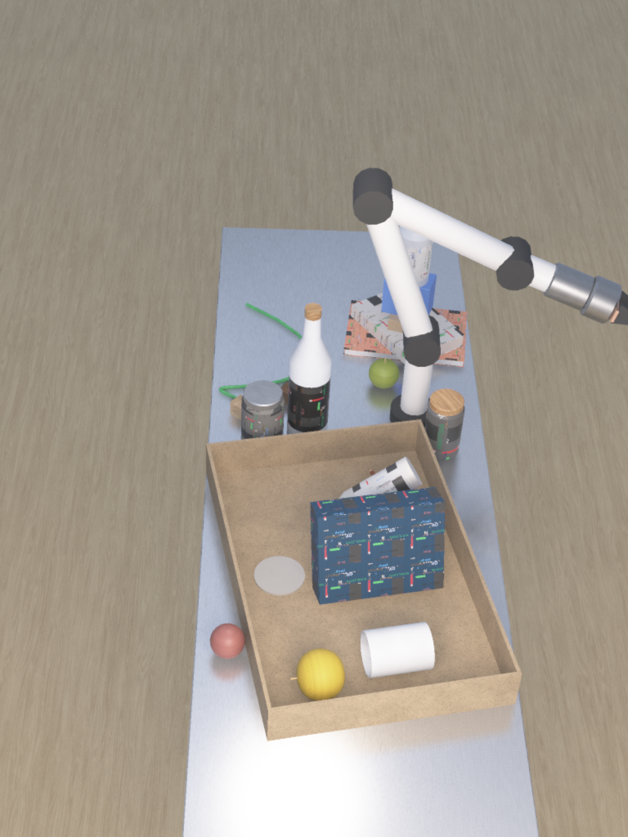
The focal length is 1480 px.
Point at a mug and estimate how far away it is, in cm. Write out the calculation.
Position in the image: (396, 650)
Edges: (394, 626), (400, 673)
Size in the image = √((400 - 394)² + (673 - 626)²) = 47 px
Physical size ≈ 7.3 cm
Distance = focal length × physical size / size in the image = 1480 × 7.3 / 47 = 229.9 cm
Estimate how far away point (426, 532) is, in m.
2.44
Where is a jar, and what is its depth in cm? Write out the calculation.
Position in the image: (262, 410)
Edges: (262, 380), (262, 436)
Size in the image = 436 - 380 = 56 px
Physical size ≈ 10.3 cm
Distance = focal length × physical size / size in the image = 1480 × 10.3 / 56 = 272.2 cm
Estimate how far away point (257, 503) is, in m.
2.65
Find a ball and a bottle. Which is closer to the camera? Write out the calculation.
Ball: at (227, 641), depth ≈ 235.2 cm
Bottle: at (309, 378), depth ≈ 265.3 cm
Depths: 235.2 < 265.3
Answer: ball
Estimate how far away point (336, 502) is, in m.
2.44
